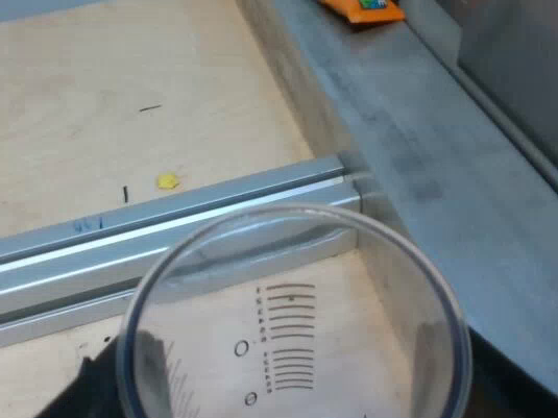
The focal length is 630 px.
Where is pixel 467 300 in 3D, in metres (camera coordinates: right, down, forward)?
(0.053, 0.026, 0.179)

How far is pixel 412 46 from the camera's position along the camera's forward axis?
10.85 inches

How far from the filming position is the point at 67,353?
236 millimetres

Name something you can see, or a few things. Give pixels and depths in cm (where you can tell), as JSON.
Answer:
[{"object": "clear measuring glass", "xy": [295, 319]}, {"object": "aluminium rail", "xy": [132, 246], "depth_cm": 23.5}, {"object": "grey metal ledge", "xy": [415, 151], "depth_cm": 22.7}, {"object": "yellow scrap", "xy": [168, 181], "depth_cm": 30.4}]

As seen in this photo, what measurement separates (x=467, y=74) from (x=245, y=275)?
17.0 cm

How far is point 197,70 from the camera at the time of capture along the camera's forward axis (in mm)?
373

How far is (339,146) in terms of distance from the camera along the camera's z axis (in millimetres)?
255

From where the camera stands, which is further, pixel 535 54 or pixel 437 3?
pixel 437 3

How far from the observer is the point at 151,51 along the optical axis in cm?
39.3

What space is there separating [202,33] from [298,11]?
0.368 feet

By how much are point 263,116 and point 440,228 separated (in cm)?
15.8

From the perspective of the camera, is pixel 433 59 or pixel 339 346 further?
pixel 433 59

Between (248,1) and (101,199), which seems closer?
(101,199)

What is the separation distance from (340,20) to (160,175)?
0.112 m

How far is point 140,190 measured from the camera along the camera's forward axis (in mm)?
301

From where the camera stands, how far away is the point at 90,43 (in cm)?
40.6

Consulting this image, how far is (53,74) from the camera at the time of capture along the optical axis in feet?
1.260

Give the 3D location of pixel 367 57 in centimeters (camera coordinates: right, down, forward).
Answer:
(3.7, -6.4, 27.3)
